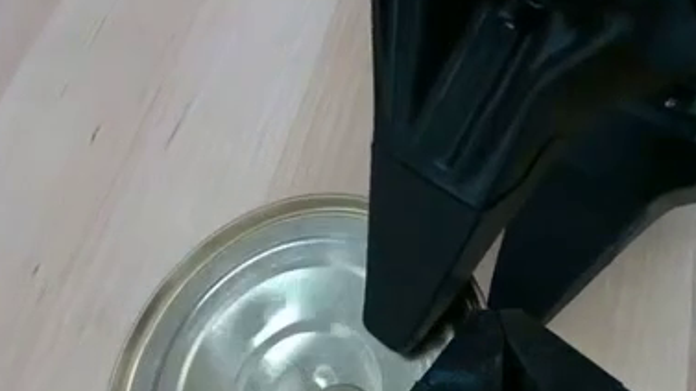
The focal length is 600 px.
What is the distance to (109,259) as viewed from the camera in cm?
18.6

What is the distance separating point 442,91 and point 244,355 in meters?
0.09

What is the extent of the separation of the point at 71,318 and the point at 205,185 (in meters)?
0.05

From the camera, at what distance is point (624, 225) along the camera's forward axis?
0.14 m

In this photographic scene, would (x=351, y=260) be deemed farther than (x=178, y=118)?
No

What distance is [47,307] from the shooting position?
180mm

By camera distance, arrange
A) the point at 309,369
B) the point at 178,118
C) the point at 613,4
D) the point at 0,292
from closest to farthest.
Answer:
the point at 613,4 < the point at 309,369 < the point at 0,292 < the point at 178,118

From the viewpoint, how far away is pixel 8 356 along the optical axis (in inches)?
6.86

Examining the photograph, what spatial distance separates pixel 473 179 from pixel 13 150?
0.531 feet

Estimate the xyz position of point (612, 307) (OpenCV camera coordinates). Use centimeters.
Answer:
(8.3, 3.5, 17.7)

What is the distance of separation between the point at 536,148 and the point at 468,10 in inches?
1.07

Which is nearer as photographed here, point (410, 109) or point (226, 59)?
point (410, 109)

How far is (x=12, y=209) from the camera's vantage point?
194 millimetres

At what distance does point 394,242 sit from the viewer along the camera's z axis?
11.3 cm

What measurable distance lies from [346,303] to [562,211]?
6.2 centimetres

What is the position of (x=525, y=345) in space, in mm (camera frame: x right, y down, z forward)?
(25, 22, 82)

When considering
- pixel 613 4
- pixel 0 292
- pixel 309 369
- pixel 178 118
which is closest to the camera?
pixel 613 4

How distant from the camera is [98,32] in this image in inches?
8.76

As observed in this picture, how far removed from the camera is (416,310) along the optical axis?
0.364 ft

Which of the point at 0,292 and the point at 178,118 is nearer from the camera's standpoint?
the point at 0,292

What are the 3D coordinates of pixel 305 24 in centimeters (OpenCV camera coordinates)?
(-1.4, -6.1, 22.4)

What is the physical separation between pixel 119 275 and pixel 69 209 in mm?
28

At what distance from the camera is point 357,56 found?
0.22 m
